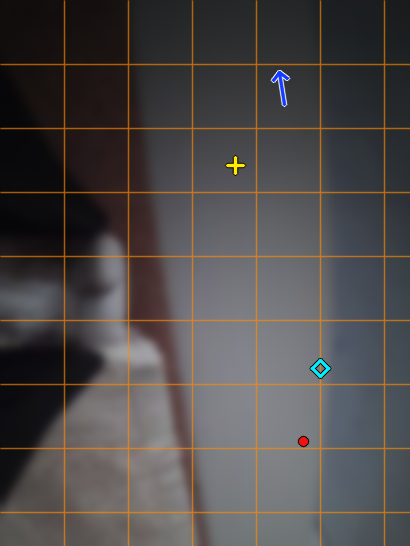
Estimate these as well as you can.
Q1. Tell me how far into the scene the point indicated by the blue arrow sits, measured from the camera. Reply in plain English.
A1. Roughly 0.101 metres.

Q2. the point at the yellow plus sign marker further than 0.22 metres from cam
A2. no

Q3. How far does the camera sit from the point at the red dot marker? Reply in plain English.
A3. It's 0.159 metres away.

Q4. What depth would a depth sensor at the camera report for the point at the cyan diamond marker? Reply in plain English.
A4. Its depth is about 0.144 metres.

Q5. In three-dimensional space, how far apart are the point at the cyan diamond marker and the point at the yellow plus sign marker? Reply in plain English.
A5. They're about 0.072 metres apart.

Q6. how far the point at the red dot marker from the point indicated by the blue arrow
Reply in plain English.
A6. That's roughly 0.123 metres.

